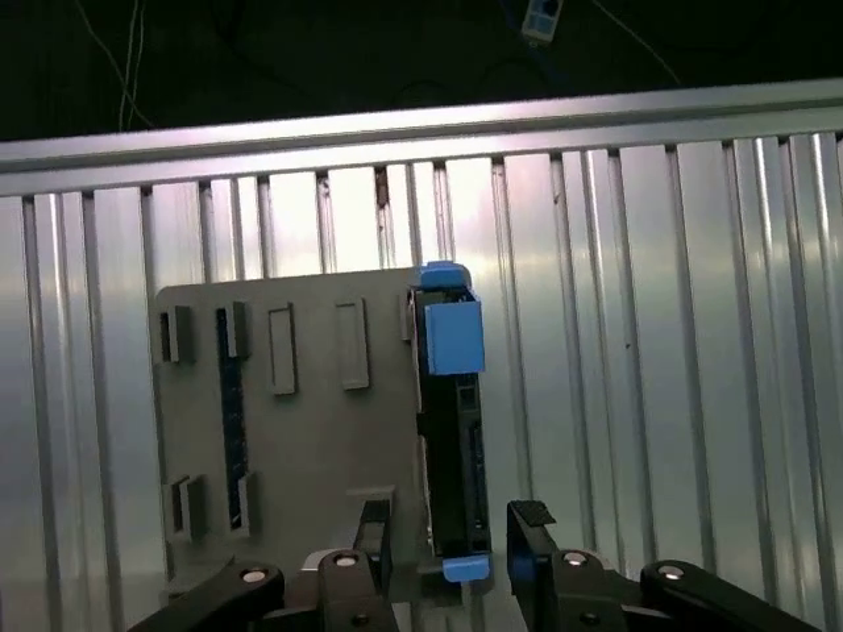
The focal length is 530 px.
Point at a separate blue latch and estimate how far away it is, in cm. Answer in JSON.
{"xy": [457, 569], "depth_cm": 18.4}
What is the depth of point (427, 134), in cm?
36.2
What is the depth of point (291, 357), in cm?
33.3
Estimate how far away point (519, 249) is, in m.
0.354
